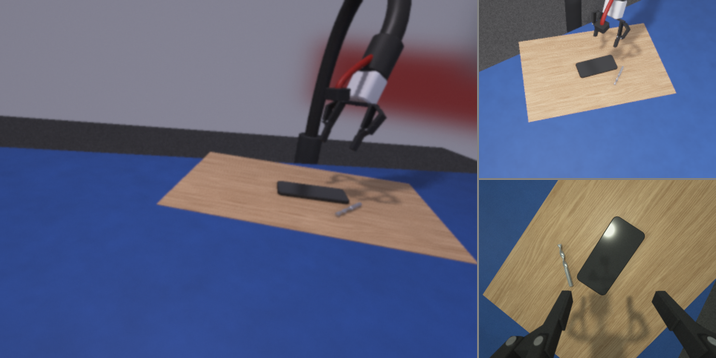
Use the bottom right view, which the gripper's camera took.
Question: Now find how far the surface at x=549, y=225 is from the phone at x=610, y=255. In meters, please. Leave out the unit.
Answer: 0.148

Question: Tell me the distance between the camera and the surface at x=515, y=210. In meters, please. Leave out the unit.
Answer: 0.210

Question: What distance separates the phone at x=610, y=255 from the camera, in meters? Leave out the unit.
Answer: 0.194

